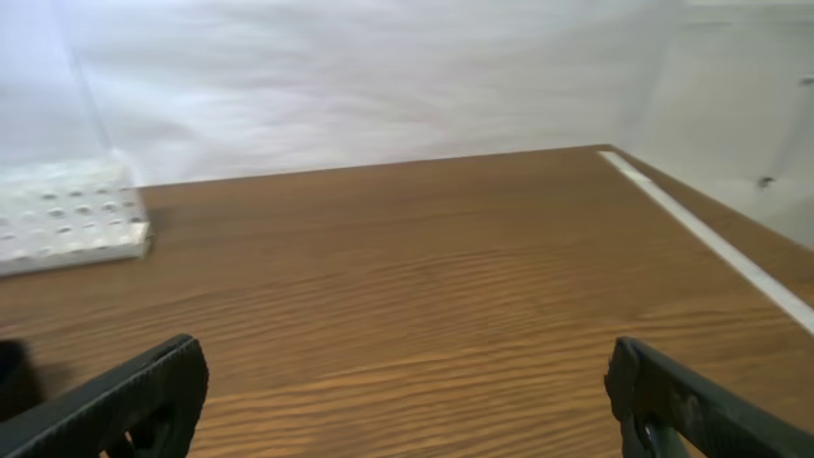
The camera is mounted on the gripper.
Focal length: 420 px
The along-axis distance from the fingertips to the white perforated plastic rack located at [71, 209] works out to 0.244 metres.
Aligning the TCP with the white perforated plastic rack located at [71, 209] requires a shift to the left.
